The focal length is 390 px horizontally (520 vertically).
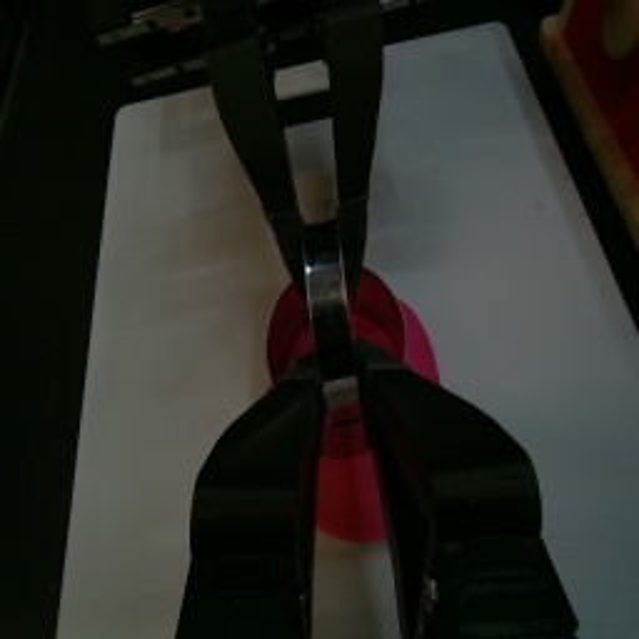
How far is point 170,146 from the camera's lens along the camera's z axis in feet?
0.882

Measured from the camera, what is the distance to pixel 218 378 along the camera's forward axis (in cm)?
20.3

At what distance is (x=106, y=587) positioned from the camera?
0.172m

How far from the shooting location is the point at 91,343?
0.716 feet

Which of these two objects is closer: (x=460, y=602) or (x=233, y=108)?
(x=460, y=602)

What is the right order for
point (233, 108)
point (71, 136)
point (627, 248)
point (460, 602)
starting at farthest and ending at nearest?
point (71, 136), point (627, 248), point (233, 108), point (460, 602)

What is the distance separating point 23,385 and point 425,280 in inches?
8.82

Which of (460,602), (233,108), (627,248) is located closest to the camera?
(460,602)

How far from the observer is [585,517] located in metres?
0.162

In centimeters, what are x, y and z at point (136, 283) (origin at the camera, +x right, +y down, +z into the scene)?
(-10.7, -1.6, 23.0)

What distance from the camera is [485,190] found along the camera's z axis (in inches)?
8.95

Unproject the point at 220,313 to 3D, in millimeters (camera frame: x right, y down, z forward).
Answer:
(-53, -3, 217)

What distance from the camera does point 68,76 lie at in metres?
0.311

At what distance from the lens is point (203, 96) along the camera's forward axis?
285mm

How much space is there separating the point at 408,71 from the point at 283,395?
233 mm

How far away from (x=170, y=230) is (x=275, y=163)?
116 mm

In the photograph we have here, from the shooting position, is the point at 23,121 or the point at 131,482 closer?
the point at 131,482

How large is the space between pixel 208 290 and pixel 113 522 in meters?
0.099

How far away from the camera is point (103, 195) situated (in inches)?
10.22

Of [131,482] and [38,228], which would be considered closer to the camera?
[131,482]

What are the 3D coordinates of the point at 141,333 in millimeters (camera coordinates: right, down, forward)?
(-98, 5, 217)

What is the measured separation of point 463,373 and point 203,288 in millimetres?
144

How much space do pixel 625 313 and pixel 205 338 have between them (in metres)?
0.215
